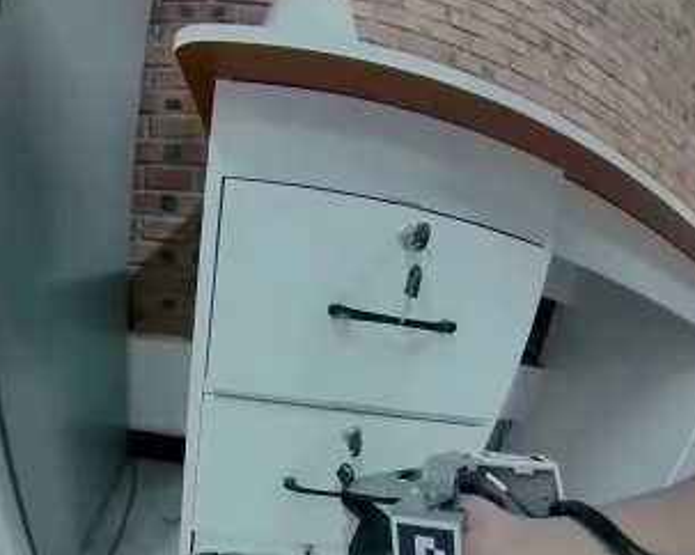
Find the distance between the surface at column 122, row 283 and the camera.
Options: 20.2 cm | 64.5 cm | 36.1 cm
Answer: 64.5 cm
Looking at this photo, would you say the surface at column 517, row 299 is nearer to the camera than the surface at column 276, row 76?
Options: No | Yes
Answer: No
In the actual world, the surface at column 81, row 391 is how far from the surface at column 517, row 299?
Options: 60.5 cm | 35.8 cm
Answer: 60.5 cm
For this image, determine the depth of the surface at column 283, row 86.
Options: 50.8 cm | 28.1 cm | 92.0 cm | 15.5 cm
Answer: 28.1 cm
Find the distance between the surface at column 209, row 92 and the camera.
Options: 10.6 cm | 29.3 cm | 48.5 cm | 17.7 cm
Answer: 29.3 cm
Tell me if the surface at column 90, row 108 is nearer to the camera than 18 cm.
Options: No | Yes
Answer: No
